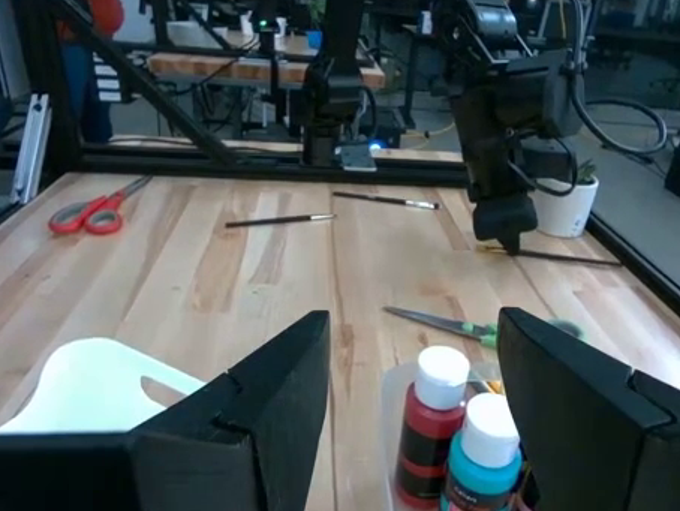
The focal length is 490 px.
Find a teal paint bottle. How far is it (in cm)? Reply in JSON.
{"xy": [486, 459], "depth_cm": 22.7}
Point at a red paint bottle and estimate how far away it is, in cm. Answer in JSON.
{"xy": [435, 391], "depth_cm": 24.2}
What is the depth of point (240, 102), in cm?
174.1
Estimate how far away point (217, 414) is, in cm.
6.2
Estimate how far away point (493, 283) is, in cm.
52.2
